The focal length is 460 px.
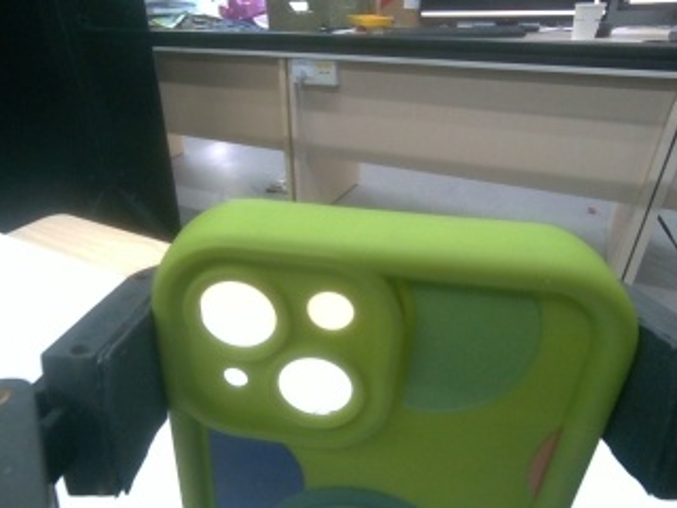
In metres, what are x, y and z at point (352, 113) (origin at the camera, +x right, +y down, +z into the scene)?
(0.047, -0.494, 1.618)

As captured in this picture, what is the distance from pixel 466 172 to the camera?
155.1 cm

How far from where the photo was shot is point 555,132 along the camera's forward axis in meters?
1.36

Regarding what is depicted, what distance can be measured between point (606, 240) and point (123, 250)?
1882 mm

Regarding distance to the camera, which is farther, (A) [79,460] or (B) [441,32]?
(B) [441,32]

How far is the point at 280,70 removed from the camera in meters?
1.63

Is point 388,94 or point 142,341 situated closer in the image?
point 142,341

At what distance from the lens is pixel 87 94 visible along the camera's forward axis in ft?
4.47

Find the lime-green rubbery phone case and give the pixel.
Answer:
(468, 318)

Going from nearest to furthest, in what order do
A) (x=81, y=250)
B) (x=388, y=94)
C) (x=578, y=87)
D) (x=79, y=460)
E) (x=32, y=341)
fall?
(x=79, y=460)
(x=32, y=341)
(x=81, y=250)
(x=578, y=87)
(x=388, y=94)

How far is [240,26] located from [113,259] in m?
1.42

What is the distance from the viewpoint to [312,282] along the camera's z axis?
7.3 centimetres

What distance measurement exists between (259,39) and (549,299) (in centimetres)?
134.5

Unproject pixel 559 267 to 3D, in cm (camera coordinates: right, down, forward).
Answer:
(3.2, 0.2, 6.9)

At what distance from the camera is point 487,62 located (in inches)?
46.00

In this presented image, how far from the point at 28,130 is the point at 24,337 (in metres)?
1.16

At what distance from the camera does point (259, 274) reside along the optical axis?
73 mm

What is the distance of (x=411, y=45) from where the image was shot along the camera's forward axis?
1.19 m
